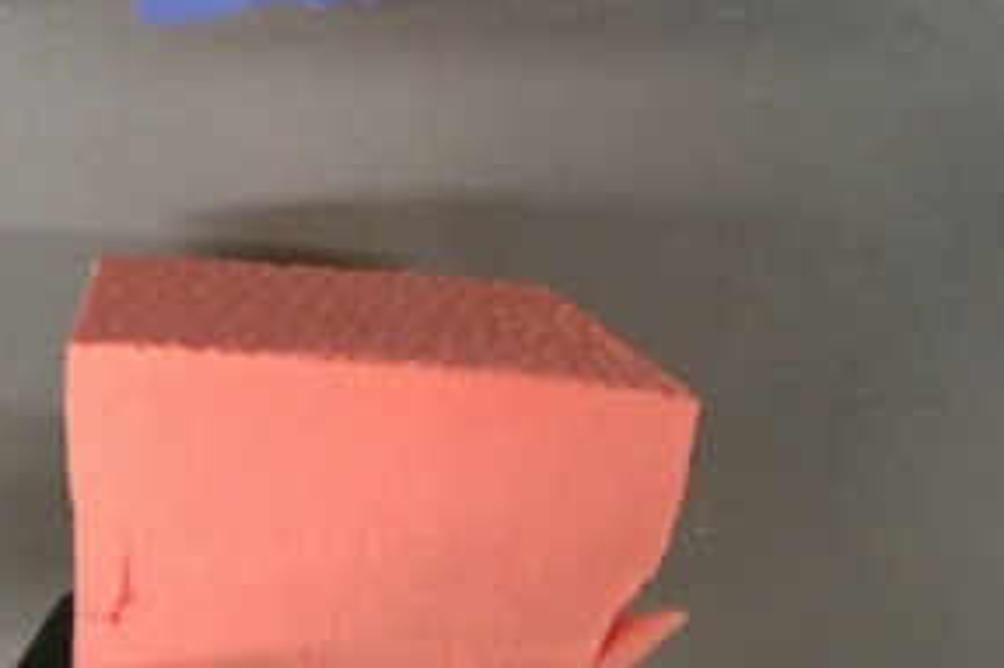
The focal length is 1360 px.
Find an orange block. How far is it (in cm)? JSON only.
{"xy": [383, 498], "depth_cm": 13.2}
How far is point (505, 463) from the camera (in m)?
0.133
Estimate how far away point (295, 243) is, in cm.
21.1
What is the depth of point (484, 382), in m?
0.131
